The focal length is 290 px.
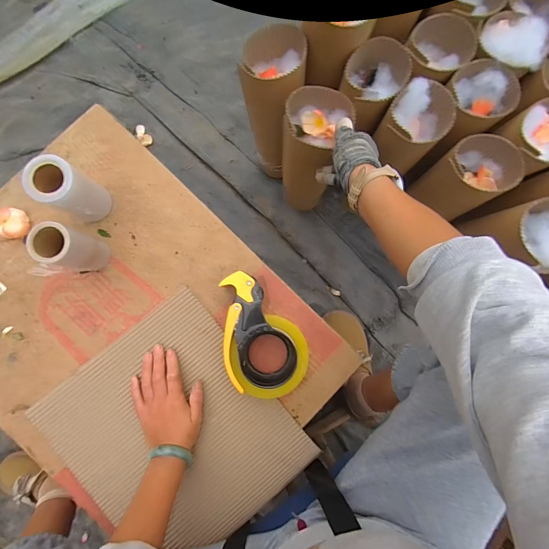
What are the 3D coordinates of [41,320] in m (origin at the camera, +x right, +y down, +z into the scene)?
(-0.350, 0.069, 0.439)

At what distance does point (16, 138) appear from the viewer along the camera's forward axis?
2.205 feet

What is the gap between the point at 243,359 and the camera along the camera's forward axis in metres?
0.415

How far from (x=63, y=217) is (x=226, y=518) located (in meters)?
0.522

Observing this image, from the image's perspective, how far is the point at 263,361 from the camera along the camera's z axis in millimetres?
448

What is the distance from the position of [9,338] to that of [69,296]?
0.336 feet

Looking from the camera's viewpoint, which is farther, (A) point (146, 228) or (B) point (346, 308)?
(B) point (346, 308)

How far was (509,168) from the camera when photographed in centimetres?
42.9

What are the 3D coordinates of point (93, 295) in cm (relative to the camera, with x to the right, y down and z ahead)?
(-27.7, 3.3, 44.7)

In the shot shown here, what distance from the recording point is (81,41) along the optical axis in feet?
2.293

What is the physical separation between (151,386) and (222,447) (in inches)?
5.45

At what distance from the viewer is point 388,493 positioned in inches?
13.70

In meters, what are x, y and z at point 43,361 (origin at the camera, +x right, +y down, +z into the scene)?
(-0.347, 0.131, 0.438)

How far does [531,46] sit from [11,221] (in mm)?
785

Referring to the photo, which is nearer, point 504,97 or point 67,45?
point 504,97

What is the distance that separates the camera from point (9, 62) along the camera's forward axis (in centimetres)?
69.0

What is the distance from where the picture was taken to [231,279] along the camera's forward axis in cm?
39.3

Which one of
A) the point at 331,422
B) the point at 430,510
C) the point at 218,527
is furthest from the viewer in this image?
the point at 331,422

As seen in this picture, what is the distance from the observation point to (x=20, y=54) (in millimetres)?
692

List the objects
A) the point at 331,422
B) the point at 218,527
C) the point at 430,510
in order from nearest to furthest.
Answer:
the point at 430,510
the point at 218,527
the point at 331,422

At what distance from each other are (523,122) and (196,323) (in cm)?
55.2

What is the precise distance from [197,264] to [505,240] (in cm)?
45.4

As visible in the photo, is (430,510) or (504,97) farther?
(504,97)
